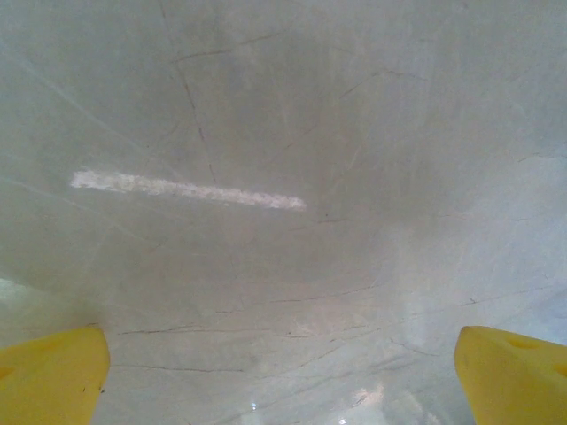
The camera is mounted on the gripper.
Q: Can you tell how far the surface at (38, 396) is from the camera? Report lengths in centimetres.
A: 6.8 cm
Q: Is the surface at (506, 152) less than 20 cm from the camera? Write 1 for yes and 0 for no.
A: 1
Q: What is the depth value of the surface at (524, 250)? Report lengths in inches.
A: 5.9 in
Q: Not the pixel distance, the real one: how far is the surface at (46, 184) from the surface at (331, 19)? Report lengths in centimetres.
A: 6.2 cm
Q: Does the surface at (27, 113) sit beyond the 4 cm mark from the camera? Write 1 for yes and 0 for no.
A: 1
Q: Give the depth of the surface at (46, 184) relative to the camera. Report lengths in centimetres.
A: 6.6 cm
